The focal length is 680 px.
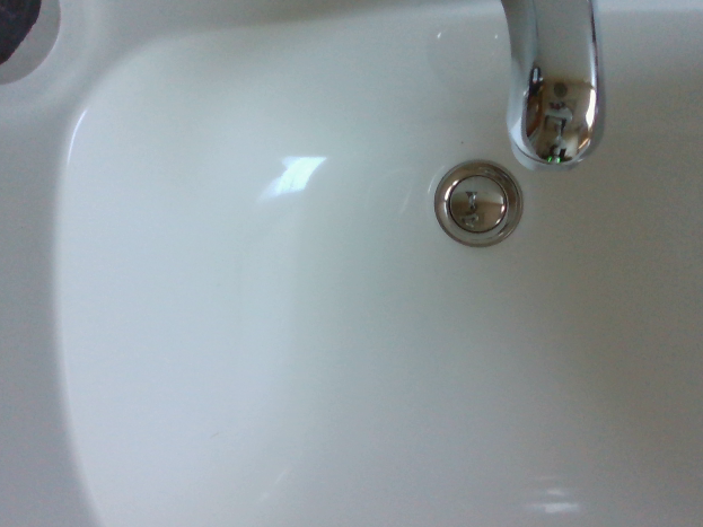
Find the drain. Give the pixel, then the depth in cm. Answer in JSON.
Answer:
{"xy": [479, 201], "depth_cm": 43.7}

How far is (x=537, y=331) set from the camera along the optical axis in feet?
1.43

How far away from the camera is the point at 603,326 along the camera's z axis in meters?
0.43

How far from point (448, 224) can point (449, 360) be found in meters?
0.09

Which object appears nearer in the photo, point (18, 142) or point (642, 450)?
point (18, 142)

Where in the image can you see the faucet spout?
(552, 97)

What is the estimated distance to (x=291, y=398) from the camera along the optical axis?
43.5 cm

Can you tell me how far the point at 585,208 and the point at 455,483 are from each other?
19.1 centimetres

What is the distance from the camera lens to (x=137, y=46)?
0.31m

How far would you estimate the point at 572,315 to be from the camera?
1.421 ft

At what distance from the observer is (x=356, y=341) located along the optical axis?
439 mm

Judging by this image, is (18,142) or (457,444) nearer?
(18,142)

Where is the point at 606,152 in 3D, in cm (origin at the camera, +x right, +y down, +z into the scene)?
(15.8, -6.9, 42.7)

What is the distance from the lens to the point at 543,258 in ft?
1.43

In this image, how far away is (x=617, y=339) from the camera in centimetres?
42.9

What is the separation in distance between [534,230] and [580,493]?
0.16 m

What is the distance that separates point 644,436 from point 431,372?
0.13 meters

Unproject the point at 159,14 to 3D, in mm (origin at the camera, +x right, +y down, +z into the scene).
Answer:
(-86, -112, 308)
